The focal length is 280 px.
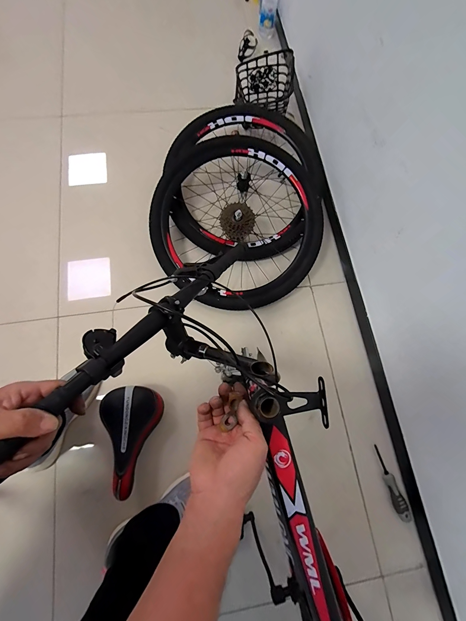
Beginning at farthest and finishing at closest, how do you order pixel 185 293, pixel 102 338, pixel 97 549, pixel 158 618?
1. pixel 97 549
2. pixel 185 293
3. pixel 102 338
4. pixel 158 618

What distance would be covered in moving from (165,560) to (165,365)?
588 mm

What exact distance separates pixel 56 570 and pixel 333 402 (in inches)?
32.90

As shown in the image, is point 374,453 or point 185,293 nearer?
point 185,293

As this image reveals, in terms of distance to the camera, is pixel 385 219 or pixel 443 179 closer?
pixel 443 179

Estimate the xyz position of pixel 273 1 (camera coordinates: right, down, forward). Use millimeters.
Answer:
(170, -1313, 1193)

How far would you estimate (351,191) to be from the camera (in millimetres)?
1058

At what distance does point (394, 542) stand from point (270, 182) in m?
1.114

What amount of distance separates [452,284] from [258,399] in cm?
76.0

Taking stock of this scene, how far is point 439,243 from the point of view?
837 mm

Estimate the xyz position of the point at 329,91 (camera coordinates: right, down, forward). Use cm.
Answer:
(36.1, -82.3, 105.5)

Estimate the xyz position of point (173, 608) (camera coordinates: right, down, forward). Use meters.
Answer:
(-0.053, 0.268, 0.252)

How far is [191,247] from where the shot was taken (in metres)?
0.910

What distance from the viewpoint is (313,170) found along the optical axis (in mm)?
1002

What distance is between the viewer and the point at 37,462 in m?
0.718

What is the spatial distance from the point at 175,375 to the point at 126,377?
5.54 inches

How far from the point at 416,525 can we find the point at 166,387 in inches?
31.37

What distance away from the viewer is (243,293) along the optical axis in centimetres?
88.3

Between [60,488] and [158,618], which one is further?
[60,488]

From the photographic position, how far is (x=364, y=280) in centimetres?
94.2

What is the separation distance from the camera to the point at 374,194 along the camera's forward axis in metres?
0.992

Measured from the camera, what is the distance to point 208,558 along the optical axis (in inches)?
10.79

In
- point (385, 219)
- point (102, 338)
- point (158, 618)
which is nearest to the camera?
point (158, 618)
